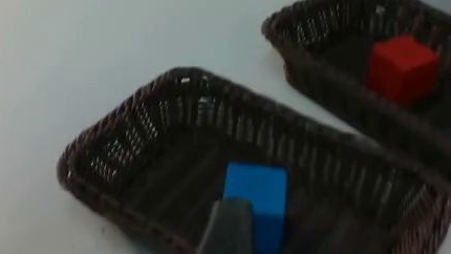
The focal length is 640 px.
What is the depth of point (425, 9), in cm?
72.9
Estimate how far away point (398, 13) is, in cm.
75.1
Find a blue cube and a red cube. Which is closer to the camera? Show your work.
Blue cube: pixel (260, 185), depth ≈ 51.2 cm
Red cube: pixel (402, 65), depth ≈ 64.1 cm
Compare the depths: 51.2 < 64.1
Closer: blue cube
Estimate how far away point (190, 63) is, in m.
0.752
